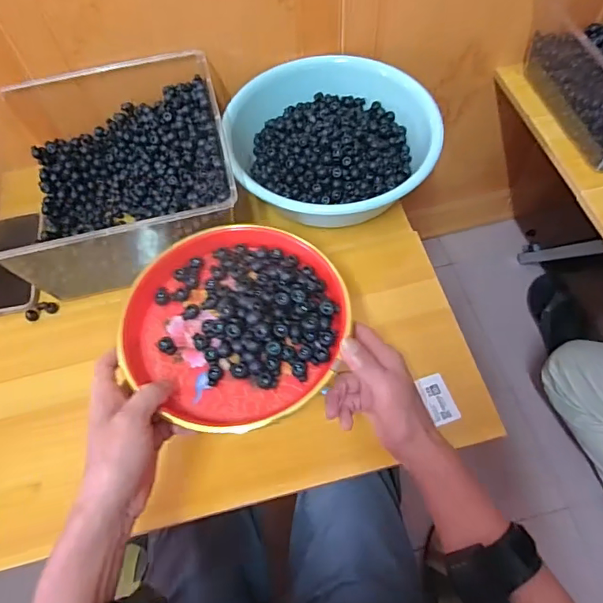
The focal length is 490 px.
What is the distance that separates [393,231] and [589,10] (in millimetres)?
486

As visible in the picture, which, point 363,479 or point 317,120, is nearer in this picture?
point 363,479

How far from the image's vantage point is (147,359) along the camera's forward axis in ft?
1.545

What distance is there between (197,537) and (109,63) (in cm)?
63.5

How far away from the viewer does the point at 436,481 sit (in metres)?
0.417

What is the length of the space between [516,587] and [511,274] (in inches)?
35.80

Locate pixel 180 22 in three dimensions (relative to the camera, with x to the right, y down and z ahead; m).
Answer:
(-0.163, -0.375, 0.656)

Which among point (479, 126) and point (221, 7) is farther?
point (479, 126)

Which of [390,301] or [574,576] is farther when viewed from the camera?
[574,576]

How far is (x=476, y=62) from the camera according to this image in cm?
82.2

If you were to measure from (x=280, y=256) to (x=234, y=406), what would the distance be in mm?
164

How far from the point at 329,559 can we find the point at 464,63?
77.9cm

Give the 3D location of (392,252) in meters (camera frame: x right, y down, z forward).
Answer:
(0.125, -0.068, 0.671)

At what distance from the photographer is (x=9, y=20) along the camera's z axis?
23.40 inches

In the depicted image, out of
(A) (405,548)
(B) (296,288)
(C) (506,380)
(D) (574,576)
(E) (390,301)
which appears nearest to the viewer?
(B) (296,288)

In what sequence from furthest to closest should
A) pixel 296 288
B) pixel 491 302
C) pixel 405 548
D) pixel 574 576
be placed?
pixel 491 302 → pixel 574 576 → pixel 405 548 → pixel 296 288

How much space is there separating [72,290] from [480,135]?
77.8cm

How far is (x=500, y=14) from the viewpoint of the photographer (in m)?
0.753

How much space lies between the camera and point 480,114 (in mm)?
906

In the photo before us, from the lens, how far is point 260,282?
19.64 inches

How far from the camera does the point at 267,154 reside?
720mm

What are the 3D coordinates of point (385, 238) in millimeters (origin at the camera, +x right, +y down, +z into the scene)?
(118, -88, 683)

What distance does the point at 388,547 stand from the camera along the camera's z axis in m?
0.540
